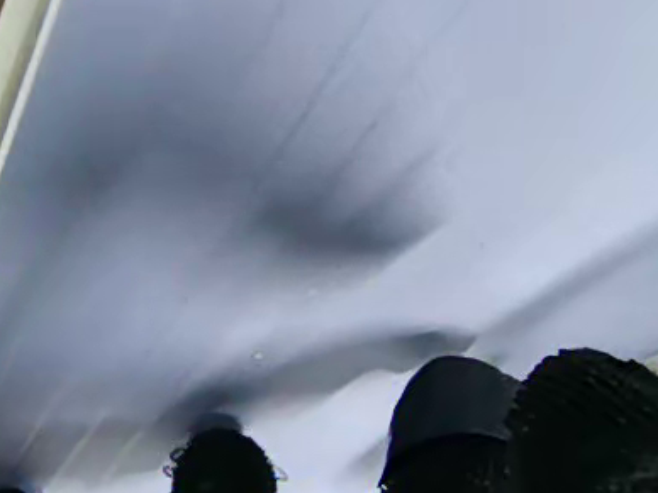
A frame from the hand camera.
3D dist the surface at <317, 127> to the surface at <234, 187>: 1.1 cm
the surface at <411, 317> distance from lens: 13.3 cm
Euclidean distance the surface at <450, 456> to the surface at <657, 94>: 5.1 cm
